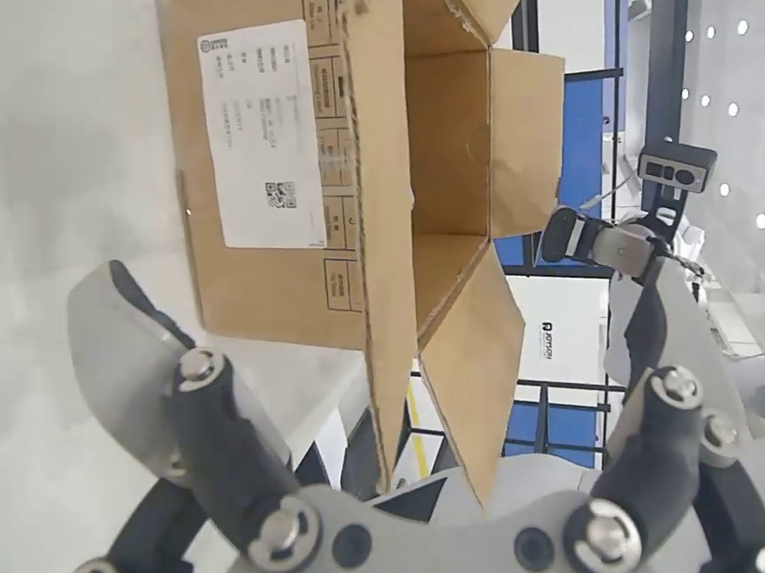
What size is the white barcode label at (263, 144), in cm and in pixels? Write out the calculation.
Real size ~ 12.8 cm
Opposite edges: (250, 26), (275, 247)
Apparent size = sqrt((275 - 250)**2 + (247 - 26)**2) = 222 px
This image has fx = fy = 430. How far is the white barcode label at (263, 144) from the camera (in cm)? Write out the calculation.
Depth = focal length * real size / apparent size = 430 * 12.8 / 222 = 24.8 cm
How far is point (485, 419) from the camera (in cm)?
33.1
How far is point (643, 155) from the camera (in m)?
0.426
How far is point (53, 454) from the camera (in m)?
0.197
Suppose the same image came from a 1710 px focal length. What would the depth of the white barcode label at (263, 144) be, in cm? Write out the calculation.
Depth = focal length * real size / apparent size = 1710 * 12.8 / 222 = 98.6 cm
